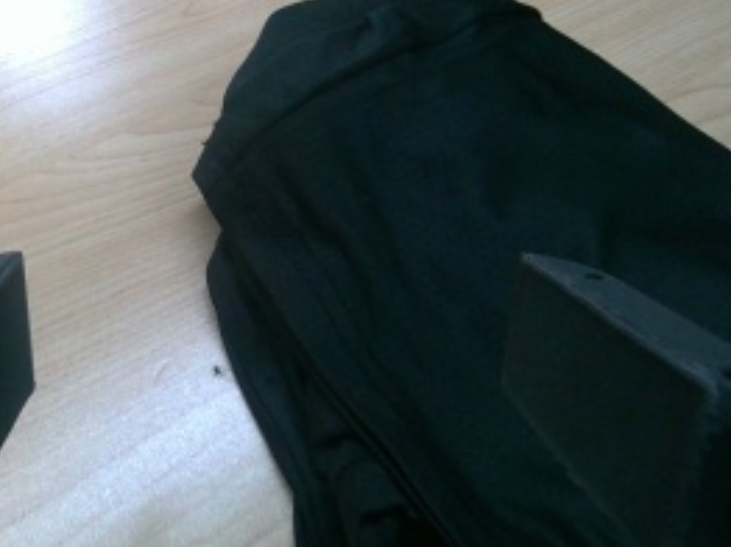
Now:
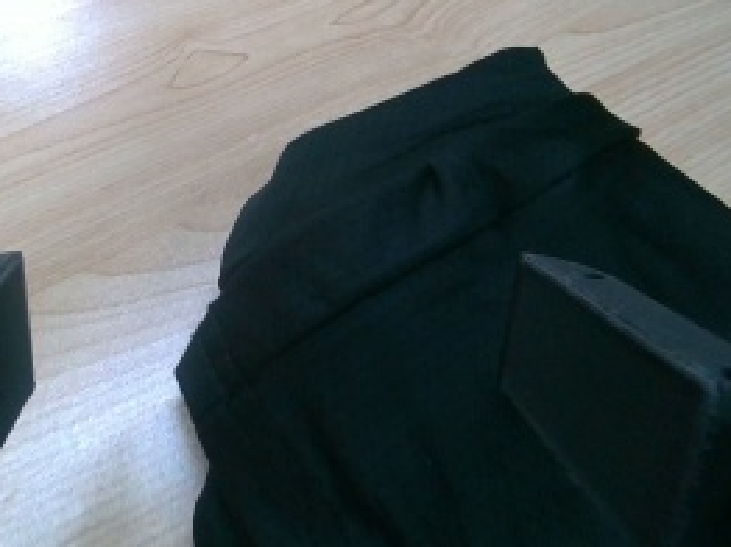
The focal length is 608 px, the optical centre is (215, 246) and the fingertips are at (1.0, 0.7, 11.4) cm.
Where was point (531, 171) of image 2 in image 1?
[440, 21]
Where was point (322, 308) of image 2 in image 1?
[289, 101]
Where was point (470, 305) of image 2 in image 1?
[394, 101]
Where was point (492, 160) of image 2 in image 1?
[410, 11]
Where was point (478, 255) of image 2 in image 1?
[400, 68]
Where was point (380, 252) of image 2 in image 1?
[329, 65]
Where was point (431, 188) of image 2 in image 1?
[366, 30]
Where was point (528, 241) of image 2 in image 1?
[437, 64]
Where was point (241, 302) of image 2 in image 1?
[235, 111]
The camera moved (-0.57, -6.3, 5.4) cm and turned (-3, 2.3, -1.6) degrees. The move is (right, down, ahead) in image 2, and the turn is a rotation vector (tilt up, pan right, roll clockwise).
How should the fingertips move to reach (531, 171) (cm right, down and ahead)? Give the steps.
Same point in image 1: (440, 21)
Lens distortion: small
Corrected for the turn = (440, 21) rotated by (3, -2.3, 1.6) degrees = (424, -6)
Disparity in y = -6 − 171 = -177 px
Pixels from centre = -6 − 246 = -252 px
Depth = (focal length × move down − pixels from centre × move ahead) ÷ disparity = (608 × (-6.3) − (-252) × 5.4) ÷ (-177) = (-3830.4 − (-1360.8)) ÷ (-177) = -2469.6 ÷ (-177) = 14.0 cm
Right of the camera = (x − centre x) × depth ÷ focal length = (531 − 215) × 14.0 ÷ 608 = 7.3 cm
Down from the camera = (y − centre y) × depth ÷ focal length = (171 − 246) × 14.0 ÷ 608 = -1.7 cm
Offset = (right, down, depth) − fingertips = (7.3, -1.7, 14.0) − (1.0, 0.7, 11.4) = (6.3, -2.4, 2.6) cm
Between the fingers? no
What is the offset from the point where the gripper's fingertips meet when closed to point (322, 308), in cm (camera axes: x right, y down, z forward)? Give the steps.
Same point in image 1: (289, 101)
Lens distortion: small
Corrected for the turn = (289, 101) rotated by (3, -2.3, 1.6) degrees = (270, 69)
Disparity in y = 69 − 308 = -239 px
Pixels from centre = 69 − 246 = -177 px
Depth = (focal length × move down − pixels from centre × move ahead) ÷ disparity = (608 × (-6.3) − (-177) × 5.4) ÷ (-239) = (-3830.4 − (-955.8)) ÷ (-239) = -2874.6 ÷ (-239) = 12.0 cm
Right of the camera = (x − centre x) × depth ÷ focal length = (322 − 215) × 12.0 ÷ 608 = 2.1 cm
Down from the camera = (y − centre y) × depth ÷ focal length = (308 − 246) × 12.0 ÷ 608 = 1.2 cm
Offset = (right, down, depth) − fingertips = (2.1, 1.2, 12.0) − (1.0, 0.7, 11.4) = (1.1, 0.5, 0.6) cm
Between the fingers? yes
